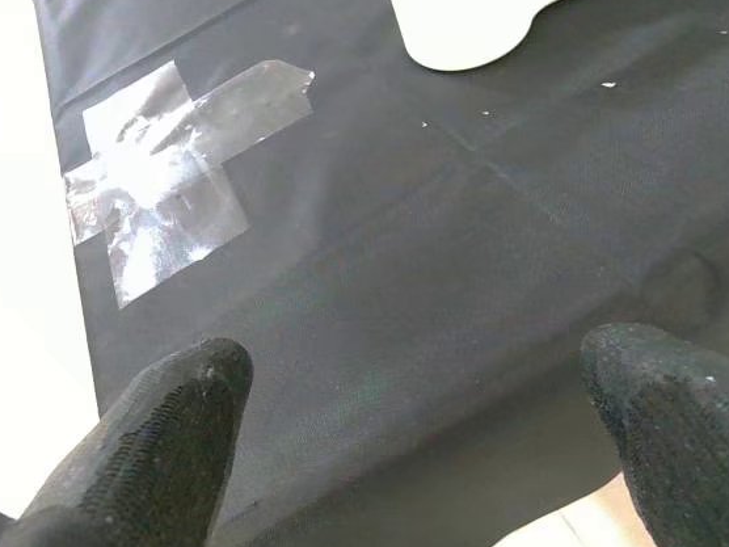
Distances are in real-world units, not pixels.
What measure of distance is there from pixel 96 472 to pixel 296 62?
0.943ft

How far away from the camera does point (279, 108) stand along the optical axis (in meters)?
0.290

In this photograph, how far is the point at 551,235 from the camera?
206 millimetres

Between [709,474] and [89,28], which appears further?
[89,28]

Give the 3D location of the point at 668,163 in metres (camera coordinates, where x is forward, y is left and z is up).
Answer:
(0.206, -0.119, 0.043)

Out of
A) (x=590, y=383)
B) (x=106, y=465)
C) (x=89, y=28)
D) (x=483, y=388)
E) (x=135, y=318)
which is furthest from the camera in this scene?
(x=89, y=28)

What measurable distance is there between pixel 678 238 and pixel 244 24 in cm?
29.0

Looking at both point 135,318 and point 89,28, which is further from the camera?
point 89,28

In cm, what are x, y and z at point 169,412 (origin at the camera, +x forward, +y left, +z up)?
(7.1, 2.6, -1.8)

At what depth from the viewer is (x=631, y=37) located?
0.792ft

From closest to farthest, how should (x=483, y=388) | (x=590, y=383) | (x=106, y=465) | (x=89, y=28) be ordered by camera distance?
1. (x=106, y=465)
2. (x=590, y=383)
3. (x=483, y=388)
4. (x=89, y=28)

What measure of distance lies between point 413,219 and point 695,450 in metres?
0.170

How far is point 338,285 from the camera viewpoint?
22.3 cm

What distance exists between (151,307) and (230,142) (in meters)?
0.098

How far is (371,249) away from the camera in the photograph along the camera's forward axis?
0.744 feet

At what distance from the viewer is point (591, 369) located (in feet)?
0.306

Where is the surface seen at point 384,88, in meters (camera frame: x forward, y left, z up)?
(0.273, -0.011, 0.093)

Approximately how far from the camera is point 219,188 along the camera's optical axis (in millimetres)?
271

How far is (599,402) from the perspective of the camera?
9.0 centimetres

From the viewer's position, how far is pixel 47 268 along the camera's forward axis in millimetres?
281

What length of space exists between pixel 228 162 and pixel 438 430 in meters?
0.174

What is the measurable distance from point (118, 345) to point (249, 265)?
68mm

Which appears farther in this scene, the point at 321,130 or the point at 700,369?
the point at 321,130
